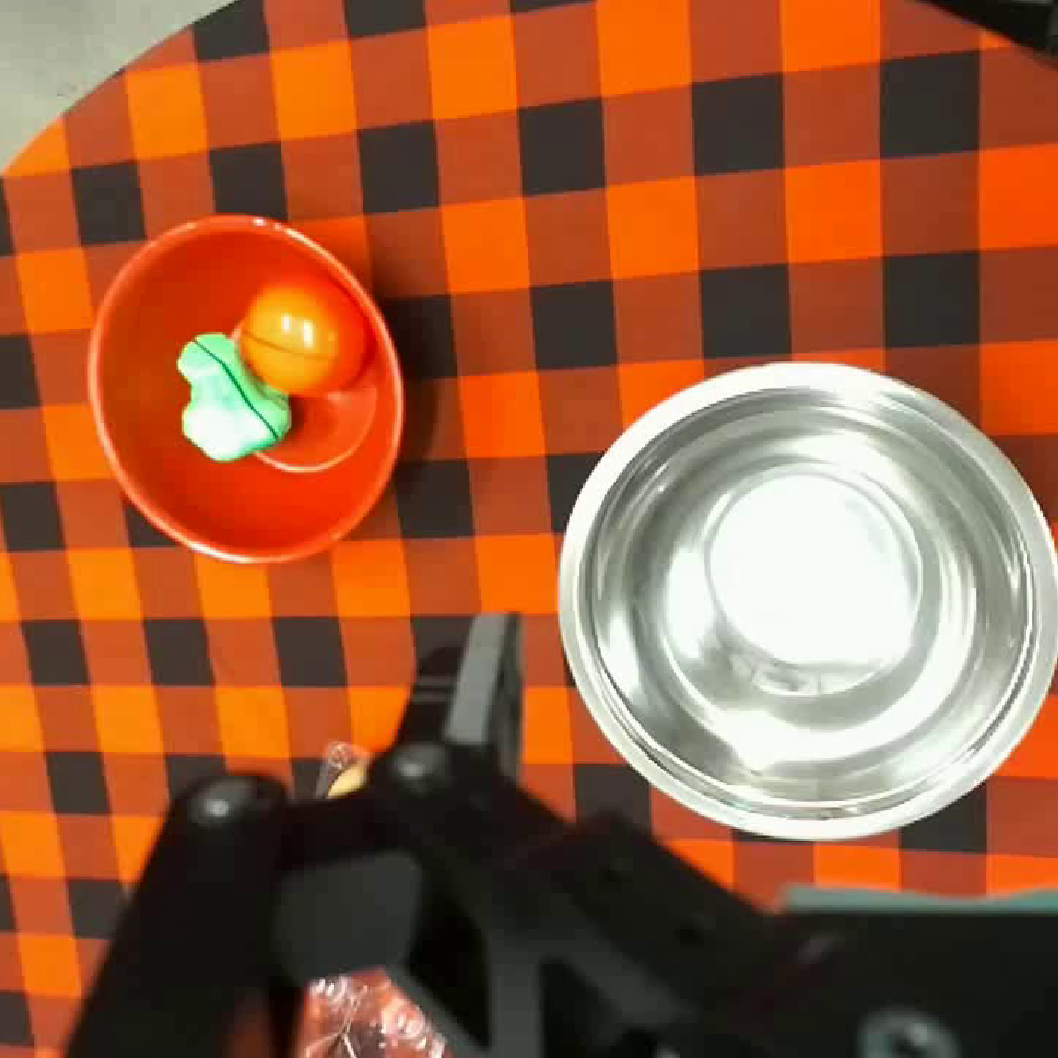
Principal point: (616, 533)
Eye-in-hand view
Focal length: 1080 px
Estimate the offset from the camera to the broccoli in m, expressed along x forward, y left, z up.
(0.507, 0.178, 0.062)
